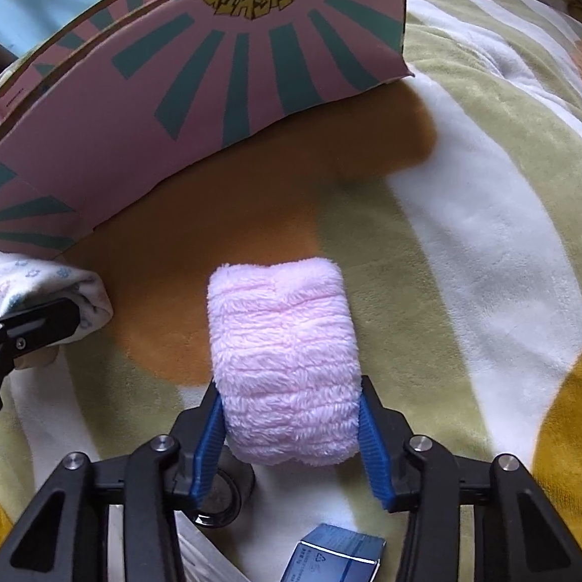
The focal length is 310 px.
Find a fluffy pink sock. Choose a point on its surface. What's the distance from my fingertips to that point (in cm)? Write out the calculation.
Where the fingertips would meet: pixel (291, 391), depth ≈ 12.9 cm
Fluffy pink sock: pixel (283, 350), depth ≈ 10.2 cm
Forward = object depth - fingertip depth = 10.2 - 12.9 = -2.7 cm
Right of the fingertips ≈ -0.3 cm
Down from the fingertips ≈ -2.2 cm
Straight-line distance = √(forward² + right² + down²) = √((-2.7)² + (-0.3)² + (-2.2)²) = 3.5 cm
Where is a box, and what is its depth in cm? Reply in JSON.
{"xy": [331, 570], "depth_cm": 8.9}
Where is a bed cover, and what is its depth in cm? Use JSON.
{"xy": [499, 204], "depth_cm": 11.4}
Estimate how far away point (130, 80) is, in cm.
9.8
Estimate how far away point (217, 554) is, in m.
0.100
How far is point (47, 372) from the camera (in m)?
0.152
